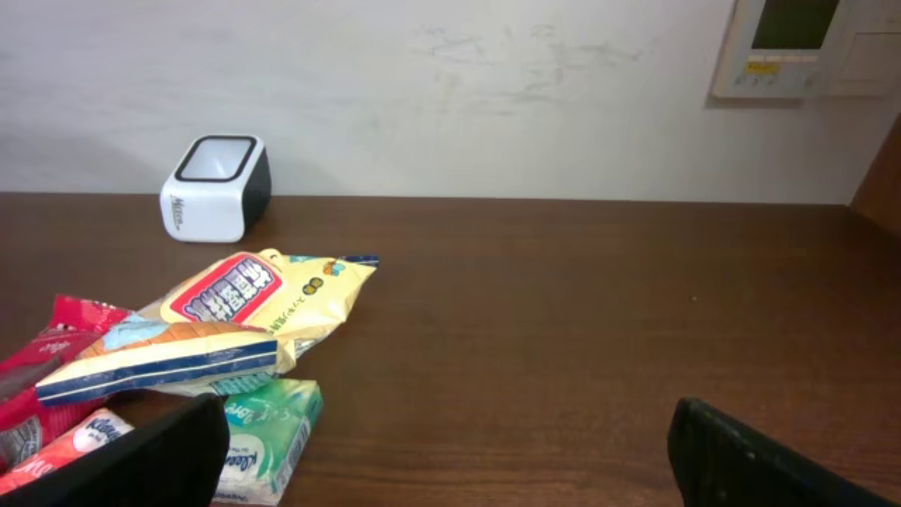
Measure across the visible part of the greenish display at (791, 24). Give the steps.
Real size ≈ 8.2 cm
Edge pixels: (759, 24), (829, 24)
Size in the image = 829 - 759 = 70 px
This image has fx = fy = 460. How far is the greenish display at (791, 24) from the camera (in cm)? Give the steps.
Depth = focal length * real size / size in the image = 460 * 8.2 / 70 = 53.9 cm
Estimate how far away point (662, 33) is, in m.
0.537
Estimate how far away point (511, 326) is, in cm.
39.2
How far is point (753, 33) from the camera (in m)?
0.534
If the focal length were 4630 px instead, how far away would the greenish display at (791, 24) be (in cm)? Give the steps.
Depth = focal length * real size / size in the image = 4630 * 8.2 / 70 = 542.4 cm
